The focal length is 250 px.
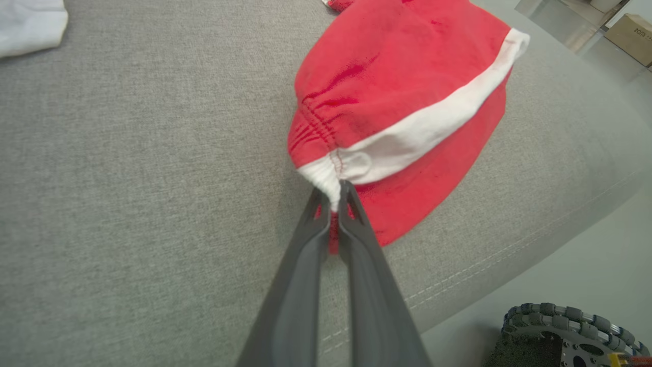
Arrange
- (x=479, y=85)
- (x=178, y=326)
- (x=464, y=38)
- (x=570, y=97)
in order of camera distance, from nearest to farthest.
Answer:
(x=178, y=326) < (x=479, y=85) < (x=464, y=38) < (x=570, y=97)

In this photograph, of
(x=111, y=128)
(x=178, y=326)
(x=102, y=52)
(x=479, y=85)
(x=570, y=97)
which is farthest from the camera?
(x=570, y=97)

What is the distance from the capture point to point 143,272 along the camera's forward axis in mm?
107

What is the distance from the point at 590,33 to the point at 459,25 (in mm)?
4168

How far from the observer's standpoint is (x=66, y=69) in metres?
0.14

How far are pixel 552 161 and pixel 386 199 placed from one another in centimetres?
20.4

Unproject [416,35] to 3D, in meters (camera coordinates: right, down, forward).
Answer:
(0.067, -0.103, 0.181)

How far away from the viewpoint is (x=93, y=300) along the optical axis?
98mm

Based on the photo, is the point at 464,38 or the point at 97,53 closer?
the point at 97,53

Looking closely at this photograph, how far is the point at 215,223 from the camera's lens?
0.404ft

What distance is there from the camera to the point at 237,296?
115 millimetres

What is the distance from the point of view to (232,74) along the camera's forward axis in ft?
0.55

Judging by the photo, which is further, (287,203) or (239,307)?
(287,203)

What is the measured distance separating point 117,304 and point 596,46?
159.96 inches

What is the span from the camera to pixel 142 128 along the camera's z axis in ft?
0.43

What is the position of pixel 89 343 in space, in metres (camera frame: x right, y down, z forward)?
(-0.094, 0.067, 0.092)

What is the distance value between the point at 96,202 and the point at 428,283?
0.18 metres

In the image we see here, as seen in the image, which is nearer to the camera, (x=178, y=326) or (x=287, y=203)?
(x=178, y=326)

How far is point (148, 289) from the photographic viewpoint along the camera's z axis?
0.11m

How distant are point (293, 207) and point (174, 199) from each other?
5.9 cm

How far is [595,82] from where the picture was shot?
38.5 cm

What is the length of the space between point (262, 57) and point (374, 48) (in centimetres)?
8.2

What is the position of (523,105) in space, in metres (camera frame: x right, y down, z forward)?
(0.207, -0.073, 0.255)
